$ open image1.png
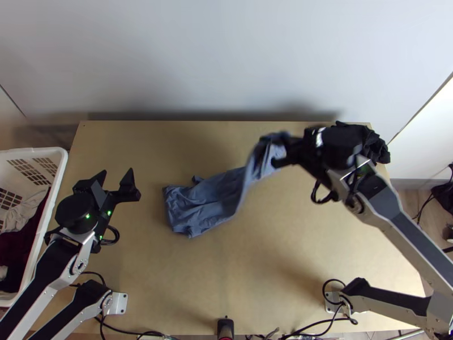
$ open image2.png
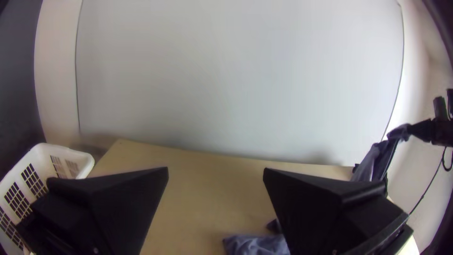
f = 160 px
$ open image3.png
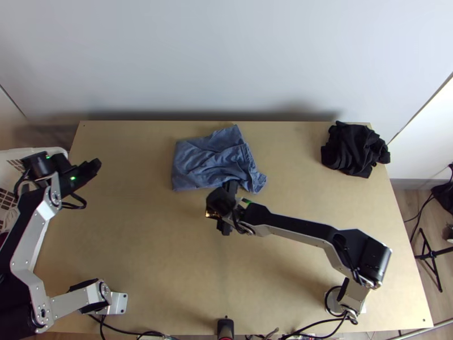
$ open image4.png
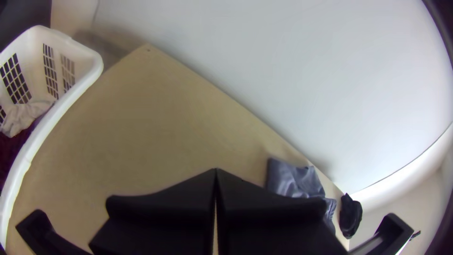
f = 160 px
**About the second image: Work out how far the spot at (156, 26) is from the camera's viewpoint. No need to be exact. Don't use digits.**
forty-seven centimetres

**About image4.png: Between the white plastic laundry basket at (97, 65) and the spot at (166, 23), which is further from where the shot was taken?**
the spot at (166, 23)

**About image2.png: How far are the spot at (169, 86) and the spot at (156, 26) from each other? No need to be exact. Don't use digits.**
twenty-four centimetres

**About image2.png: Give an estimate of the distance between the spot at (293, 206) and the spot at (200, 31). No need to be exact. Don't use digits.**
fifty-seven centimetres

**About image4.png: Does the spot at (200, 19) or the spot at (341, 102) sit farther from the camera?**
the spot at (341, 102)

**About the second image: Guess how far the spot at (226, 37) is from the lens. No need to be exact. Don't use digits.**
forty-nine centimetres

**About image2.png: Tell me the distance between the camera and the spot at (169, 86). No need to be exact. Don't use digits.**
fifty-seven centimetres

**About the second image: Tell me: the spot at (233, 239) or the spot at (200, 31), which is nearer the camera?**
the spot at (233, 239)

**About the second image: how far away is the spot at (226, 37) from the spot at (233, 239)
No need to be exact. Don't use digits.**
fifty-eight centimetres

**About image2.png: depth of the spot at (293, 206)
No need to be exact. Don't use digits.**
seven centimetres

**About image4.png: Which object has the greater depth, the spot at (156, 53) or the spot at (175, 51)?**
the spot at (175, 51)

